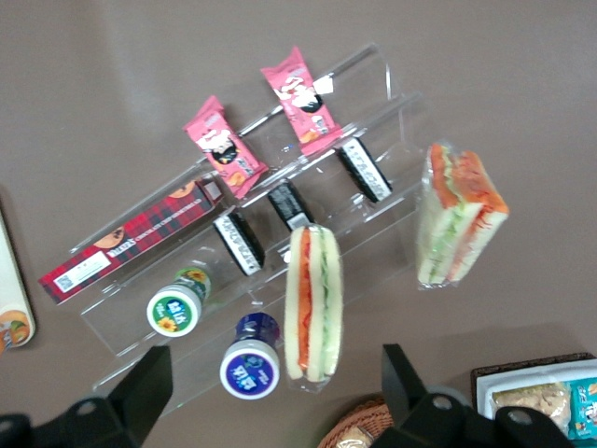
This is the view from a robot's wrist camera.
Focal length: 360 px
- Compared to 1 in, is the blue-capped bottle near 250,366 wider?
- yes
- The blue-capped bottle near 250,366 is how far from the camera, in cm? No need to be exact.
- 34 cm
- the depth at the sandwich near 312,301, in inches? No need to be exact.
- 13 in
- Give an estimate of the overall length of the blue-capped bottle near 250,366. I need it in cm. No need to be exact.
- 9 cm
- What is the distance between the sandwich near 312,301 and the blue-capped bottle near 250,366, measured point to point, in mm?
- 84 mm
